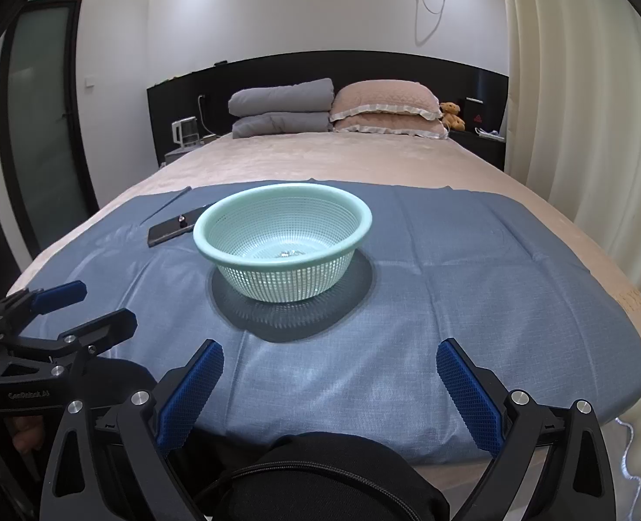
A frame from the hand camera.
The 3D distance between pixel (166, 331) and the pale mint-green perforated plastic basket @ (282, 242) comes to 208 millimeters.
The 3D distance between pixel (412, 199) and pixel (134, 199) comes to 784 millimeters.
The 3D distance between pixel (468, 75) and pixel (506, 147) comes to 637 millimeters.
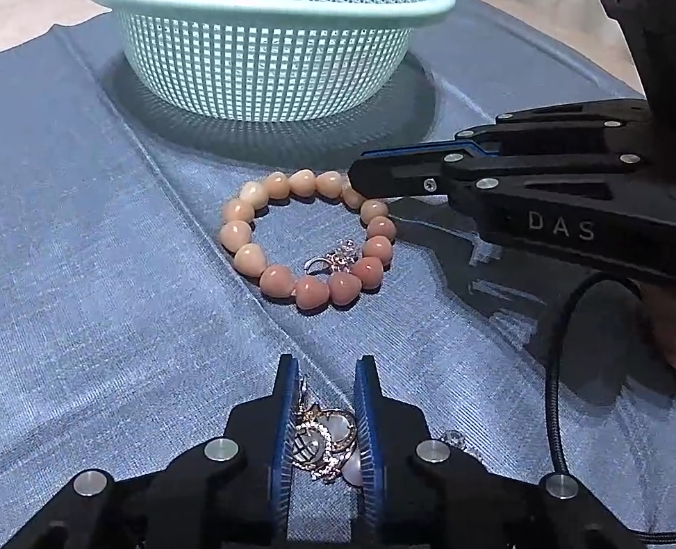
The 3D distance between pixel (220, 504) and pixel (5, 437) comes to 84 millimeters.
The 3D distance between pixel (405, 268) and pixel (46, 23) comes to 370 millimeters.
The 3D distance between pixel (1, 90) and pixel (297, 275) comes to 230 millimeters.
